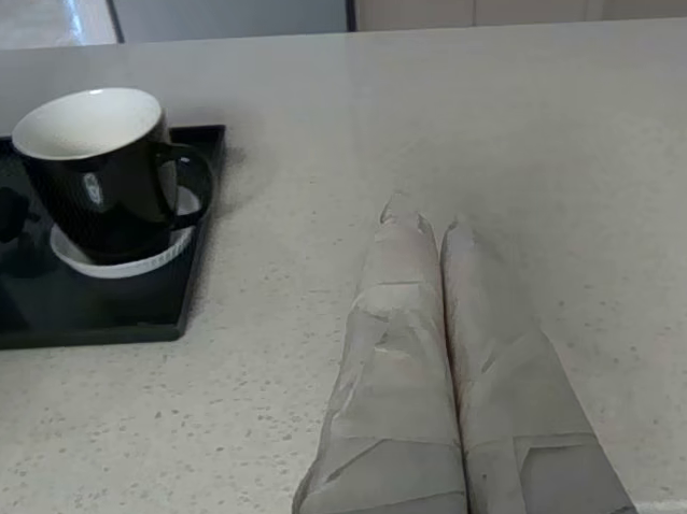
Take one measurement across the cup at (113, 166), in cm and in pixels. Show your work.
Physical span ≈ 9.1 cm
Endpoints: (51, 217), (165, 125)
Span in pixels = sqrt((165 - 51)^2 + (217 - 125)^2) = 146 px
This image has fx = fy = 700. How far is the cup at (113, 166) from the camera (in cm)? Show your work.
Depth = focal length * physical span / span in pixels = 700 * 9.1 / 146 = 43.6 cm
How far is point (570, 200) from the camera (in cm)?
49.1
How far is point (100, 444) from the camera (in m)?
0.35
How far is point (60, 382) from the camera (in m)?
0.38
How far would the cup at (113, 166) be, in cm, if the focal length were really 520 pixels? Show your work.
Depth = focal length * physical span / span in pixels = 520 * 9.1 / 146 = 32.4 cm
